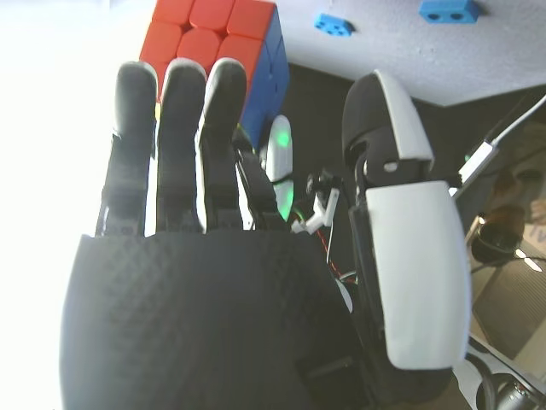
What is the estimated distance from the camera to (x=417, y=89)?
0.644 m

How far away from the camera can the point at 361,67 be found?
58.7 centimetres

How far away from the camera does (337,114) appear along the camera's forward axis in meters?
0.832
